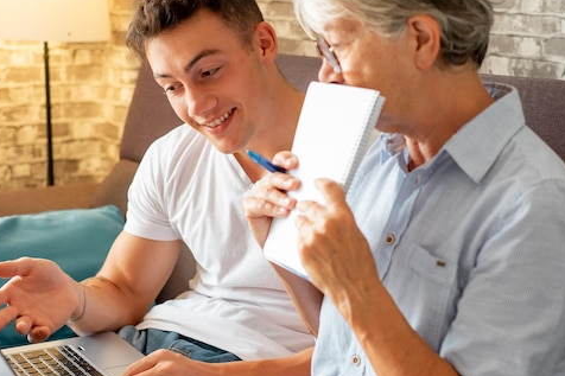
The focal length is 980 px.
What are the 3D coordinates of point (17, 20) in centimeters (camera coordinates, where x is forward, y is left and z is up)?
(314, 84, 53)

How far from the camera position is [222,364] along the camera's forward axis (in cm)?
163

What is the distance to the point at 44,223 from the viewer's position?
244 cm

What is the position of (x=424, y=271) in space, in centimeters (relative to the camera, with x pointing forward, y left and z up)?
(121, -18, -10)

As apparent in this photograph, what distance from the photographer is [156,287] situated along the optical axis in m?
2.04

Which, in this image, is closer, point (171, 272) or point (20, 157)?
point (171, 272)

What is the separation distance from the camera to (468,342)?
3.66 ft

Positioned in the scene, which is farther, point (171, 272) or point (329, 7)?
point (171, 272)

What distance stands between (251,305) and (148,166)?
0.39 meters

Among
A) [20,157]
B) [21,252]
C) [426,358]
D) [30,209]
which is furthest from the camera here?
[20,157]

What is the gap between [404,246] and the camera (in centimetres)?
125

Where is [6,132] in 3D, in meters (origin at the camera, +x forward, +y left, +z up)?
(3.64, 1.02, 0.21)

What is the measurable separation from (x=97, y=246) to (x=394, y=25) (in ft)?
4.61

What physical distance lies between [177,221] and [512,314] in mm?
988

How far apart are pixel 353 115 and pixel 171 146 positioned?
87cm

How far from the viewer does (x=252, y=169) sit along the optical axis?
191 centimetres

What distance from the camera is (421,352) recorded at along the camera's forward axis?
1.13 m

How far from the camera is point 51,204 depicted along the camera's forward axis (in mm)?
2806

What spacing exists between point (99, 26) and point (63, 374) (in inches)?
71.0

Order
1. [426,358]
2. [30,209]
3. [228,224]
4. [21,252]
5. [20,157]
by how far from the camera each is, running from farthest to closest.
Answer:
[20,157], [30,209], [21,252], [228,224], [426,358]

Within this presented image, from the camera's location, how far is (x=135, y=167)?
108 inches

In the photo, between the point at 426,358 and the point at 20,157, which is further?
the point at 20,157

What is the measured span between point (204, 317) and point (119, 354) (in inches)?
6.8
